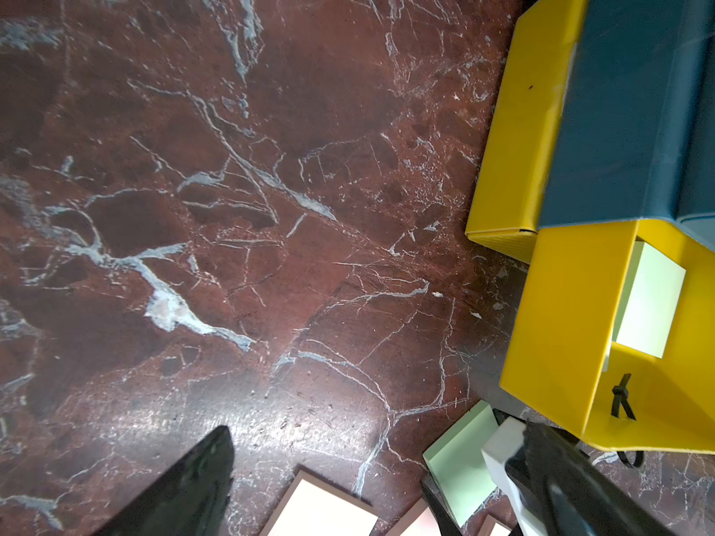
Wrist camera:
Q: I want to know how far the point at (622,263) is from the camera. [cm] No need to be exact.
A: 14 centimetres
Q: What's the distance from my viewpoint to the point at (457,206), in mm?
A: 270 millimetres
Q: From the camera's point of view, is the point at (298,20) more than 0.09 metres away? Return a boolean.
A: true
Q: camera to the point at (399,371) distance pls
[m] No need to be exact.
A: 0.26 metres
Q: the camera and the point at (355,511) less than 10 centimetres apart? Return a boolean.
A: false
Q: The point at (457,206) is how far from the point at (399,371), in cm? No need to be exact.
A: 15 centimetres
